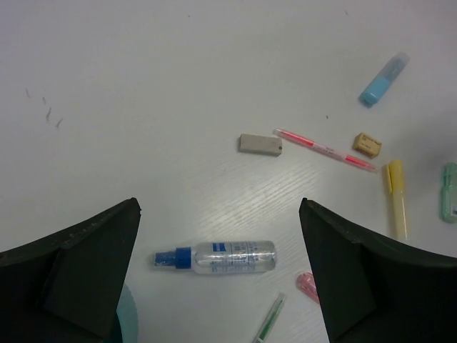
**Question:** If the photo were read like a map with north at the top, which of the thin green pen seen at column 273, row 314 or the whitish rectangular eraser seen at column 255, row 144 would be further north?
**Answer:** The whitish rectangular eraser

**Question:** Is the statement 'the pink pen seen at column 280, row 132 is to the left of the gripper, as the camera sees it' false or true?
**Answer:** False

